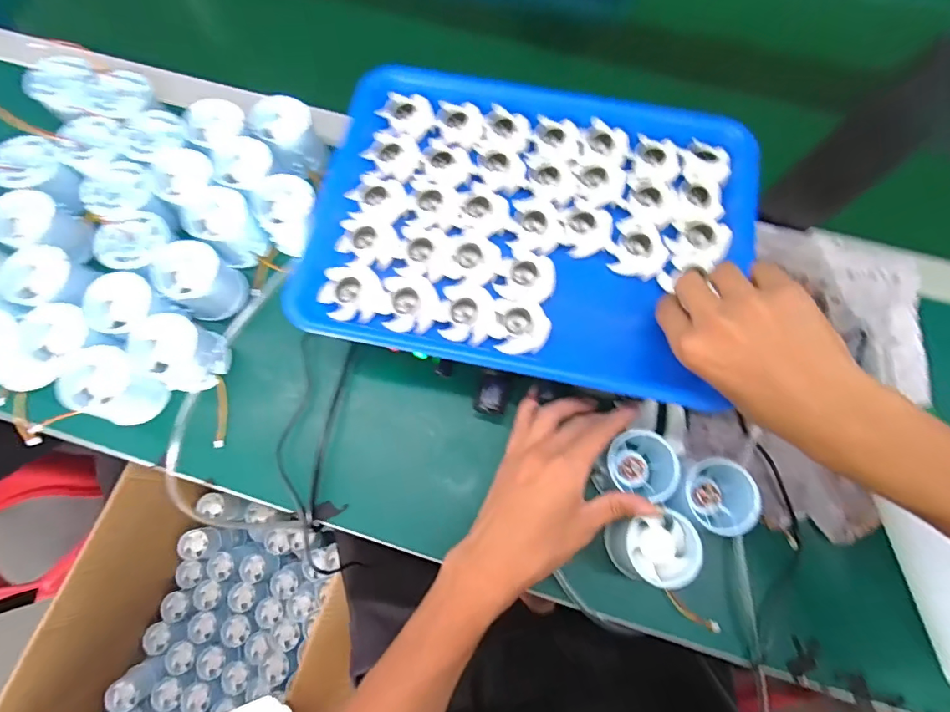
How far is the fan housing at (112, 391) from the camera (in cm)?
38.3
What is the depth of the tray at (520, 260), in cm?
37.7
